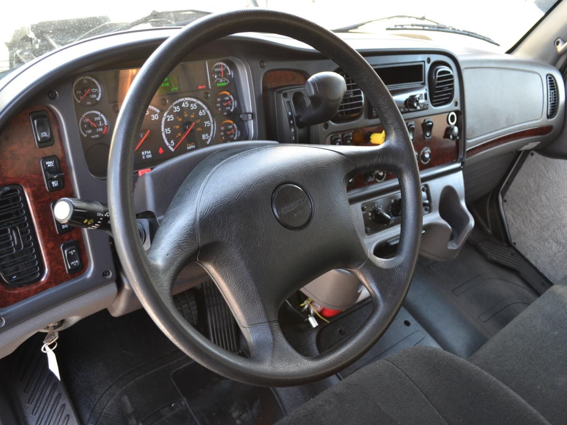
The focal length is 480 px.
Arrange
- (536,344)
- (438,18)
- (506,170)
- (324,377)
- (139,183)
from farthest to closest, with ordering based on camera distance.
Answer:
(506,170) → (438,18) → (536,344) → (139,183) → (324,377)

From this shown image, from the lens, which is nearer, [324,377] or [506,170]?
[324,377]

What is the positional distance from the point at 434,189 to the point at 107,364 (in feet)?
4.12

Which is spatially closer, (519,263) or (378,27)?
(378,27)

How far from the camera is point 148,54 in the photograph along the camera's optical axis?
1060 mm

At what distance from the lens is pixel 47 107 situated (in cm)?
95

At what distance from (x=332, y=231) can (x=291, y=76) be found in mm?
580

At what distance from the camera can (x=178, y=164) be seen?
39.5 inches

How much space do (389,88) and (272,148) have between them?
0.73m

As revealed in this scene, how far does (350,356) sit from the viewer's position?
0.83 m

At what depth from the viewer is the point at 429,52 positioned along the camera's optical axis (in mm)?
1623

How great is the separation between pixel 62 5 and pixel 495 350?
1.49 meters

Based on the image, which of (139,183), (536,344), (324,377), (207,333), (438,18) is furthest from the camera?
(438,18)

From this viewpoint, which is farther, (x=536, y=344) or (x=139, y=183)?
(x=536, y=344)

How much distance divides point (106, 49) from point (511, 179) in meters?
2.14

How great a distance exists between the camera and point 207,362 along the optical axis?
683 millimetres

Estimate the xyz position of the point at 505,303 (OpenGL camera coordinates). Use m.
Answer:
(0.96, -0.39, -2.05)

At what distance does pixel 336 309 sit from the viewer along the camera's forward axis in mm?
1494

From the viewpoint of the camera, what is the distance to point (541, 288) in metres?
2.24

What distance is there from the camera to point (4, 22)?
43.1 inches

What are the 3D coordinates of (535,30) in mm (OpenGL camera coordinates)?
(1175, 850, -2225)

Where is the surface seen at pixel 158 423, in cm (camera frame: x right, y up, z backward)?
(-39, -65, -147)

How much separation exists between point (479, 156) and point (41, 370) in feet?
5.81
